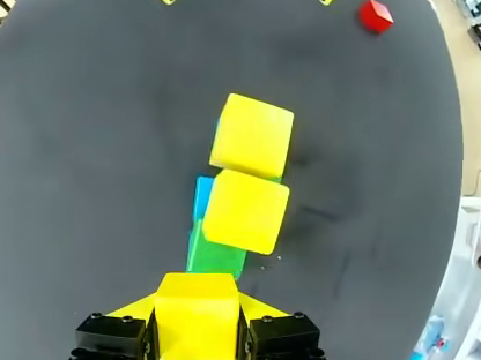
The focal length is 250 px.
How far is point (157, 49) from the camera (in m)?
0.18
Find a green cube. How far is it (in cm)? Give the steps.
Location: (207, 256)
Opposite edges: (190, 245), (245, 253)
Span in pixels = √((245 − 190)² + (253 − 245)²) = 56 px
Physical span ≈ 3.0 cm
Distance = focal length × physical span ÷ span in pixels = 250 × 3.0 ÷ 56 = 13.4 cm
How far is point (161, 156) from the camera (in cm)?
18.3
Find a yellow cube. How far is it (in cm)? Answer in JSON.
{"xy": [253, 128], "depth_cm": 9.8}
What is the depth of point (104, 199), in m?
0.18
